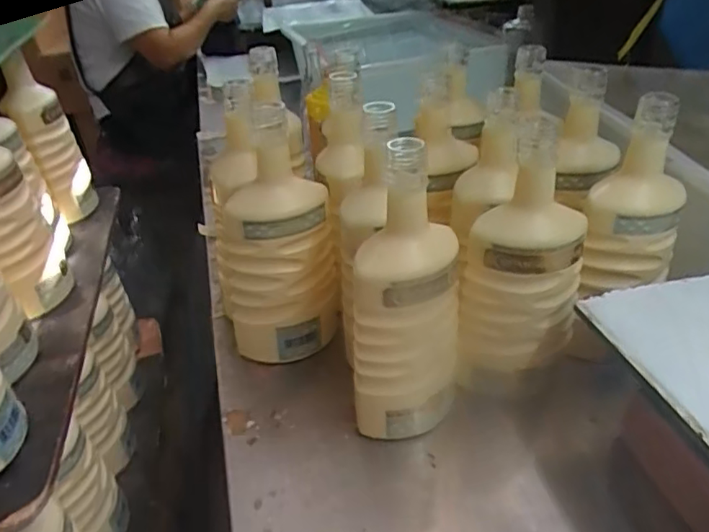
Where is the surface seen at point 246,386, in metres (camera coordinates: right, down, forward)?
(-0.105, 0.118, 0.565)

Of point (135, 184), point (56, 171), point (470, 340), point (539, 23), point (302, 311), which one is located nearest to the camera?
point (470, 340)

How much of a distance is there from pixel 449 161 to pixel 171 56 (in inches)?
25.84

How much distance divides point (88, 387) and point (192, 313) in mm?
857

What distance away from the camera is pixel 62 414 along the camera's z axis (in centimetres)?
51.1

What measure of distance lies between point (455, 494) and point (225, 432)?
21.0 centimetres

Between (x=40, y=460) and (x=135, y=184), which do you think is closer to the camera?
(x=40, y=460)

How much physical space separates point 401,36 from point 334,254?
1.884ft

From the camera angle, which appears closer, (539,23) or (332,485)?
(332,485)

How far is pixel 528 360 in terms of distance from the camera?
51.9cm

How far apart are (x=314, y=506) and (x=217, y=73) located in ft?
3.158

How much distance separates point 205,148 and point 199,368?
2.879ft

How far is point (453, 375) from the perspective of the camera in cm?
52.3

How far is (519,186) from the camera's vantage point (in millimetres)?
476

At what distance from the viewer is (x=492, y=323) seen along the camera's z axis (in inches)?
19.73

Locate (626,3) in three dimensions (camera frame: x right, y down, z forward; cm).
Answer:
(51.8, -50.0, 108.4)

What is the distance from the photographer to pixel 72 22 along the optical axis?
1257mm

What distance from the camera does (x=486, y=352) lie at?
1.689 feet

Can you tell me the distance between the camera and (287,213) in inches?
19.89

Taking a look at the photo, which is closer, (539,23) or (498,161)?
(498,161)

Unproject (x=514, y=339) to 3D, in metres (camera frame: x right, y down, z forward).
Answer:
(0.141, 0.065, 0.504)

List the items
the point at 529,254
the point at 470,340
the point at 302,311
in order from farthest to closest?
the point at 302,311 > the point at 470,340 > the point at 529,254

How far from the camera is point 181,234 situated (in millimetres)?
1414
